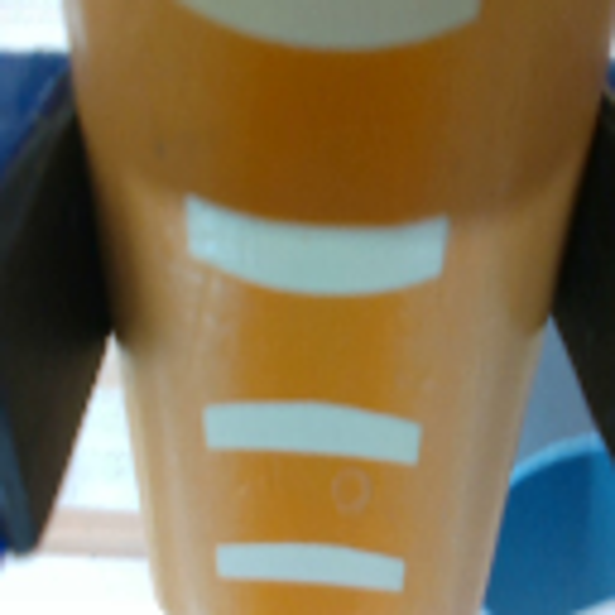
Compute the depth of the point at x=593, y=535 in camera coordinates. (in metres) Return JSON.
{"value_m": 0.234}

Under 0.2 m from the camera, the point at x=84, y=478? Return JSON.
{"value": false}

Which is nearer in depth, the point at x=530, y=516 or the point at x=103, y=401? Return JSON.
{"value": "point at x=530, y=516"}

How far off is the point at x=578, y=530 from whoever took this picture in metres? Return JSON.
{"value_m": 0.237}

